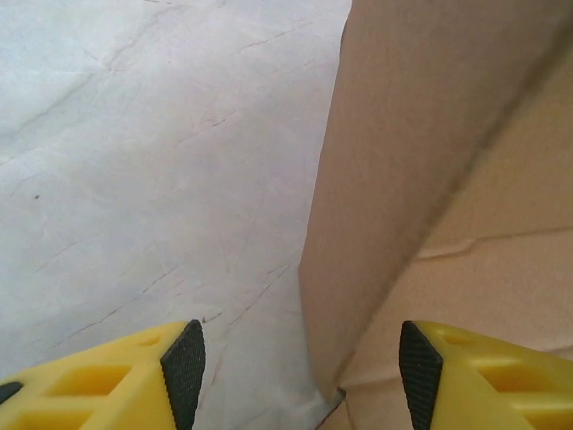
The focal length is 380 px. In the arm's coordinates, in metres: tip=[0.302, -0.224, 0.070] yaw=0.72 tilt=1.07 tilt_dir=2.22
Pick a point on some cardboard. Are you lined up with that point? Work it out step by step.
Cardboard: at (512, 178)
Going straight down, the gripper lands at: (281, 380)
Error right in the image ≈ 0.101 m
Error up in the image ≈ 0.080 m
Image right, in the arm's axes = (cos(yaw), sin(yaw)) = (cos(0.72), sin(0.72)) = (0.752, 0.659)
Image up, in the arm's axes = (-sin(yaw), cos(yaw)) = (-0.659, 0.752)
Move = error right × image right + error up × image up = 0.101 × (0.752, 0.659) + 0.080 × (-0.659, 0.752) = (0.023, 0.127) m
Goal = tip + move = (0.302, -0.224) + (0.023, 0.127) = (0.325, -0.097) m
Distance to move = √(0.023² + 0.127²) = 0.129 m
Lined up (within 0.02 m)? 0.129 ≥ 0.02, so no
